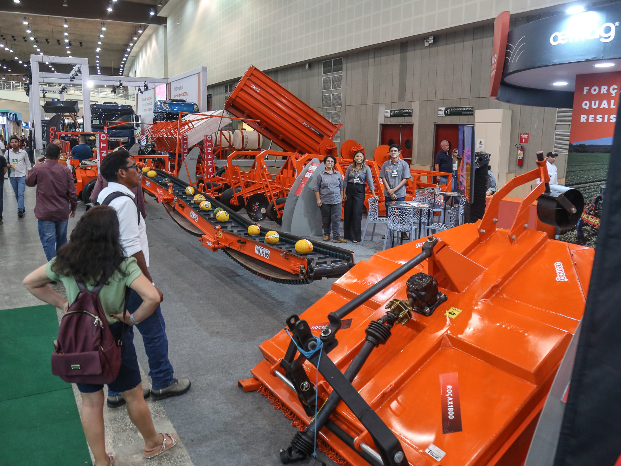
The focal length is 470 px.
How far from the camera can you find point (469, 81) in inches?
442

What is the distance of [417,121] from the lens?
1267 centimetres

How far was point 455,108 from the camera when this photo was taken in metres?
11.6

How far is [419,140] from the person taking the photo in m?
12.8

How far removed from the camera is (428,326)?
268cm

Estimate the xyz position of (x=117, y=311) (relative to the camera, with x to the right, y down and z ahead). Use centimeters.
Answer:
(-96, 39, 229)

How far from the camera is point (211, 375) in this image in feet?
11.7

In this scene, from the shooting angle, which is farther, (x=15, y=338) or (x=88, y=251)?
(x=15, y=338)

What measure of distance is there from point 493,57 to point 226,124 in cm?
889

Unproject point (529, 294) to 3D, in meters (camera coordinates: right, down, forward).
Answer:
(1.22, 0.34, 2.65)

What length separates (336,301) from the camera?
3.38 metres

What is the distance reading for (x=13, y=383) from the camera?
134 inches

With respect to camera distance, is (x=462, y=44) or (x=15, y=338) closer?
(x=15, y=338)

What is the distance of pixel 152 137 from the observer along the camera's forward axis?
1223cm

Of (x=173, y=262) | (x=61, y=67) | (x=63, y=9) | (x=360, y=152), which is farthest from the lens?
(x=61, y=67)

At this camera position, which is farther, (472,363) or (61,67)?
(61,67)

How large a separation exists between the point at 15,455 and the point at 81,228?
4.81 ft

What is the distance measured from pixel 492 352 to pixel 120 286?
1.86 m

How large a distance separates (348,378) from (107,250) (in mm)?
1307

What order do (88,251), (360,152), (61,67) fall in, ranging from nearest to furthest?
(88,251), (360,152), (61,67)

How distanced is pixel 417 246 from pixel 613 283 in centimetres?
259

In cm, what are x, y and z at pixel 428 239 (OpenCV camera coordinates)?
(67, 4, 269)

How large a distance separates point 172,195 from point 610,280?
6.49 metres
